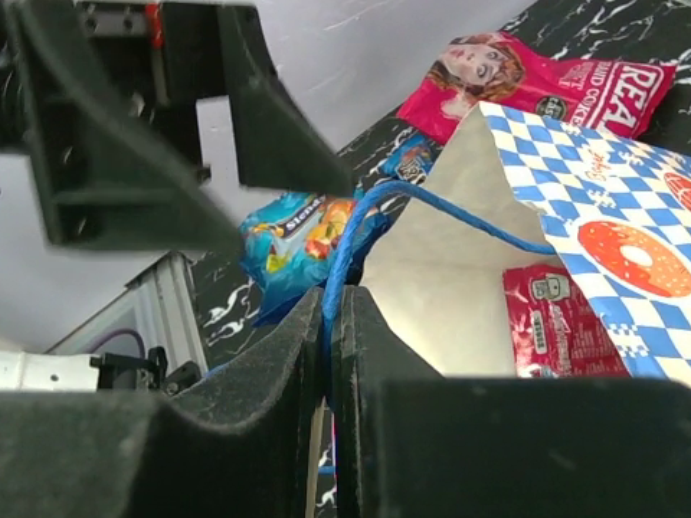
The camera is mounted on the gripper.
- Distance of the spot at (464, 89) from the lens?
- around 59.0 cm
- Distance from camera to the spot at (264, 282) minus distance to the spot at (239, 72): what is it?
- around 33.7 cm
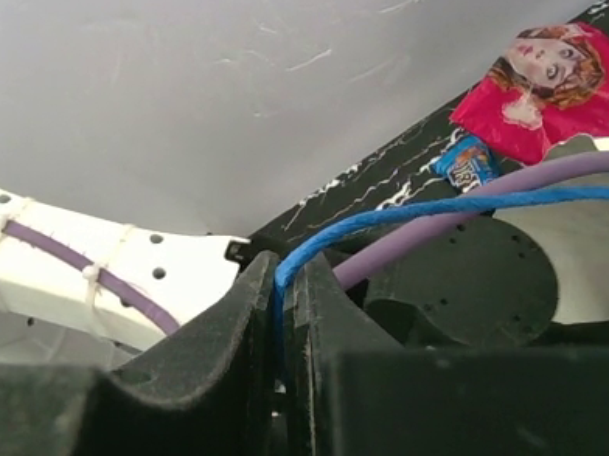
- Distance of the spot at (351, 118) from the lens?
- around 79.1 cm
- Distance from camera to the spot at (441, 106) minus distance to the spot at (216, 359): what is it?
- around 67.8 cm
